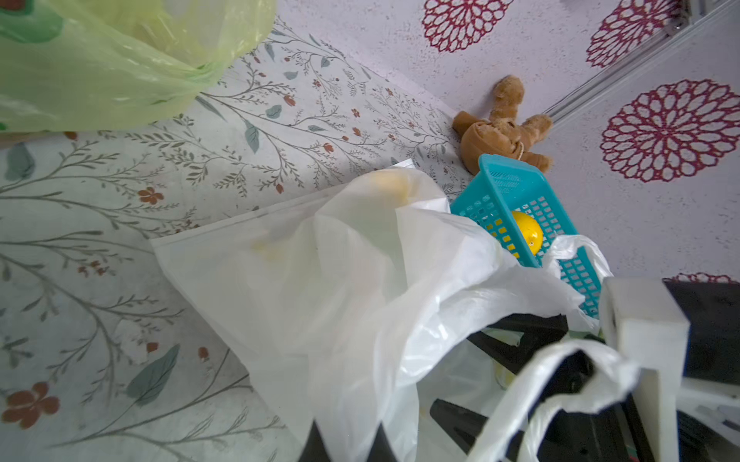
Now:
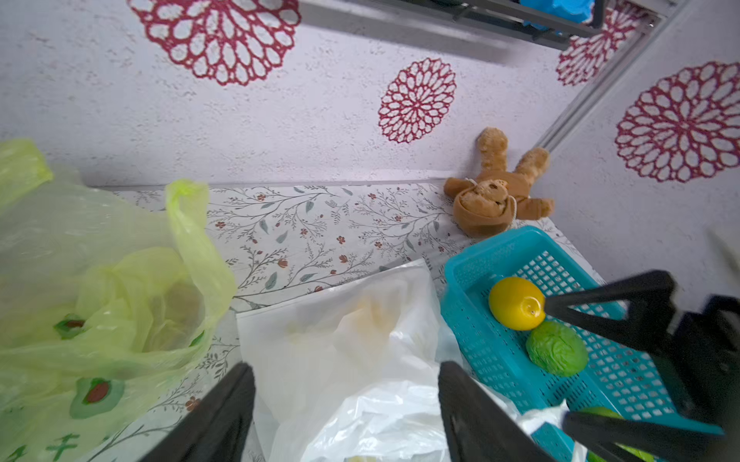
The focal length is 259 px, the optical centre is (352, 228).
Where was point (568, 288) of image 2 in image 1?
[552, 233]
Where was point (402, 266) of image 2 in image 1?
[413, 168]
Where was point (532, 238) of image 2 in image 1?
[536, 181]
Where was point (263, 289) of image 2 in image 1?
[263, 114]
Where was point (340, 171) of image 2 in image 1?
[360, 49]
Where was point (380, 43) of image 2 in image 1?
out of view
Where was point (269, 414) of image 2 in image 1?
[260, 245]
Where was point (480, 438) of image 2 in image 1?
on the gripper
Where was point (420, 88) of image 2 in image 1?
out of view
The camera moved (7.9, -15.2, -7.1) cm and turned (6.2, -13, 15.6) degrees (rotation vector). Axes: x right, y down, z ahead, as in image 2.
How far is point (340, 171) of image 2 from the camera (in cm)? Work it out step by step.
Match in image 1: (360, 49)
Lens distortion: small, but non-square pixels can throw off triangulation
Depth by eye: about 59.0 cm
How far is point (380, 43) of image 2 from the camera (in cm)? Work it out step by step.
Match in image 1: out of view, so can't triangulate
Depth by eye: about 41.5 cm
